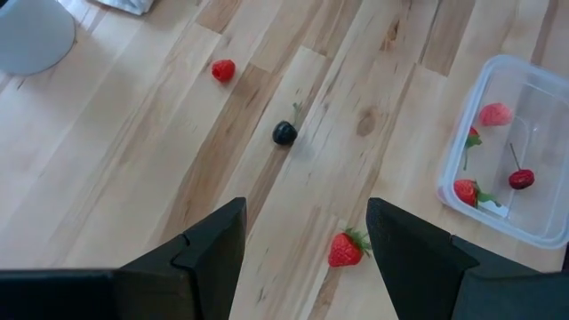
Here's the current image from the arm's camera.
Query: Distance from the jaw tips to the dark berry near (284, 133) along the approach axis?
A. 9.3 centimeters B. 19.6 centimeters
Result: B.
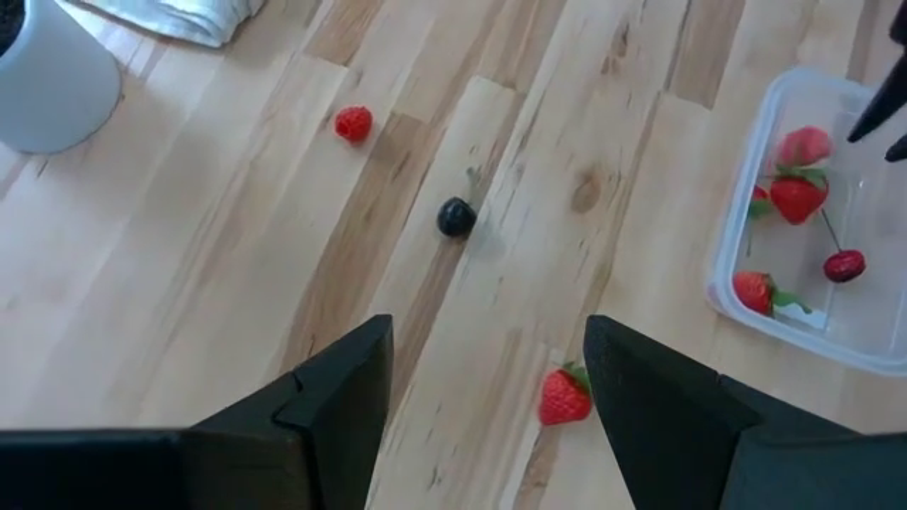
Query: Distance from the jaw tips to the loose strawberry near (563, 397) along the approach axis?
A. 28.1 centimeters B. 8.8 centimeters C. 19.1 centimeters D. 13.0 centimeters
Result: D.
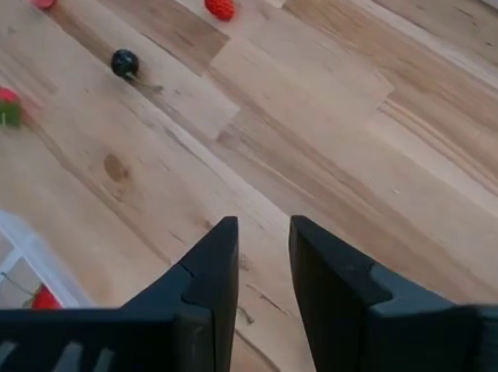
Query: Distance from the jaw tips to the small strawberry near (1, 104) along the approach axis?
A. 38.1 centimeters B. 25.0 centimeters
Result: B.
